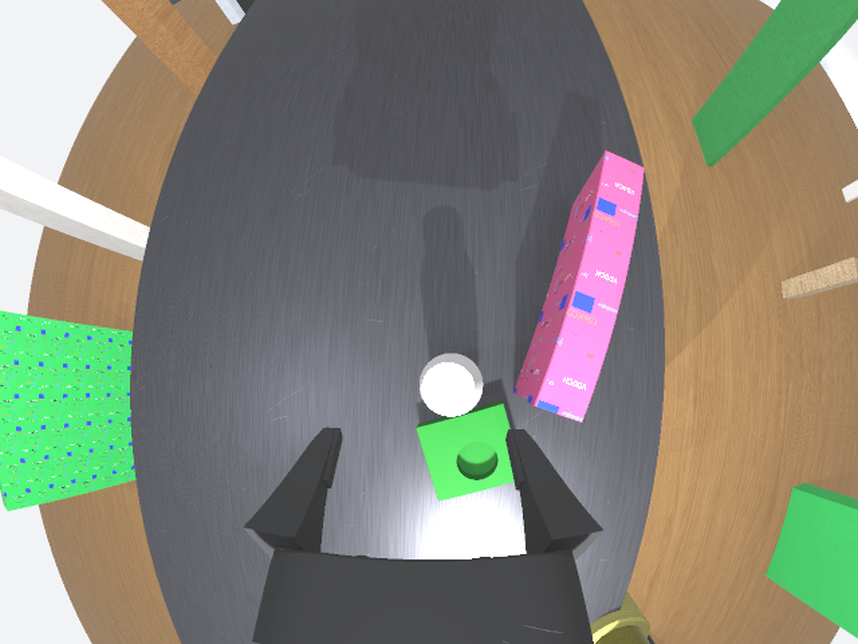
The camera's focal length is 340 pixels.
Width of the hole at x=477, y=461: 4 cm
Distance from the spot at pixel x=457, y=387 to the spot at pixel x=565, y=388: 7 cm
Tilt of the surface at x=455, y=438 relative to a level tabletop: 0 degrees
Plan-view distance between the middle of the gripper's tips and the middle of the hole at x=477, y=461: 6 cm
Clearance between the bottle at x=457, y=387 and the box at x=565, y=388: 3 cm
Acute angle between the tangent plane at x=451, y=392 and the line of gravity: 90 degrees
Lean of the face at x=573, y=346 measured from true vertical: 90 degrees
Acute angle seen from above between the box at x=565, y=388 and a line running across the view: 69 degrees
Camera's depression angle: 81 degrees
